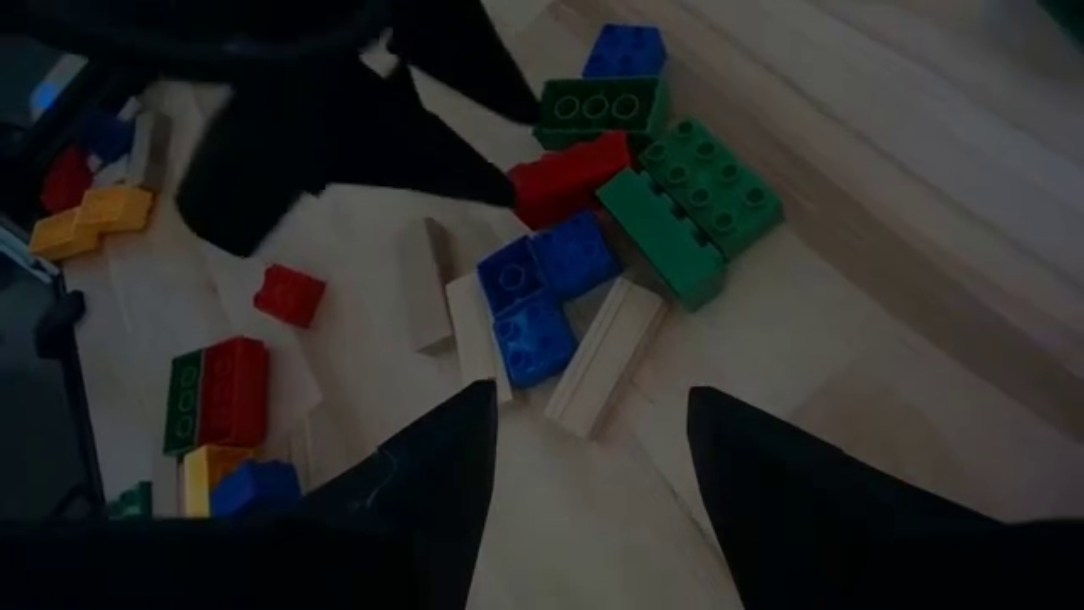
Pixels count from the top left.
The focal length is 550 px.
[request] Rotating the picture 90 degrees counterclockwise, which would sit farther right, the green studded brick @ column 729, row 200 or the small blue brick @ column 630, row 49?
[reply] the green studded brick
[request] For a loop over y counting down from height-1 in top-left-origin pixel coordinates, which is reached first, the small blue brick @ column 630, row 49 or the green studded brick @ column 729, row 200?
[reply] the green studded brick
